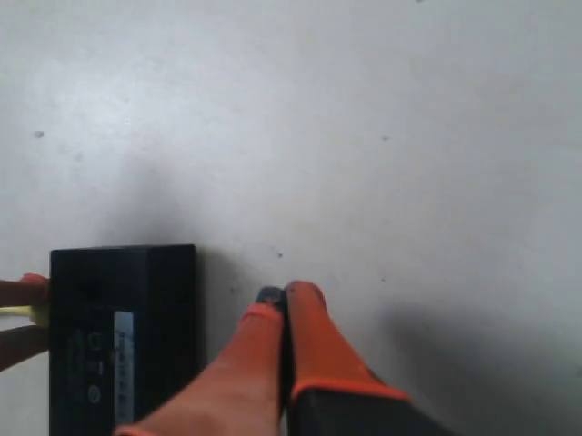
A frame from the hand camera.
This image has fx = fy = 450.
Query: Is the white barcode label leftward or rightward of the gripper?
Result: left
Query: How far ahead, along the approach direction, is the white barcode label from the gripper fingers?
Result: 2.0 centimeters
